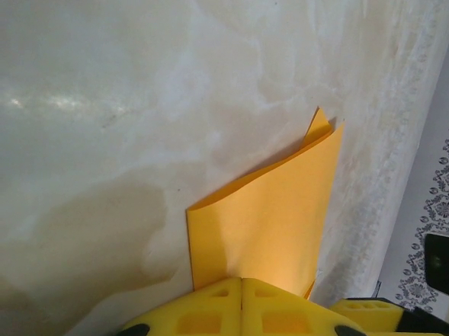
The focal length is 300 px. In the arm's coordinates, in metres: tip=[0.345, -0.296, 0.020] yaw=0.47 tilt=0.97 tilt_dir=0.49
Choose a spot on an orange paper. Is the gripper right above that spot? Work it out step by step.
Orange paper: pixel (258, 227)
Where the gripper would land: (227, 285)
Offset right in the image: about 0.015 m
Offset up in the image: about 0.015 m
Image right, in the arm's axes = (cos(yaw), sin(yaw)) = (cos(0.47), sin(0.47)) = (0.892, 0.453)
Image up, in the arm's axes = (-sin(yaw), cos(yaw)) = (-0.453, 0.892)
Move = offset right * image right + offset up * image up = 0.015 * (0.892, 0.453) + 0.015 * (-0.453, 0.892) = (0.007, 0.020) m
Target = tip + move = (0.345, -0.296) + (0.007, 0.020) = (0.352, -0.276) m
Length of the move = sqrt(0.007^2 + 0.020^2) = 0.021 m
Lined up (within 0.02 m)? 0.021 >= 0.02, so no
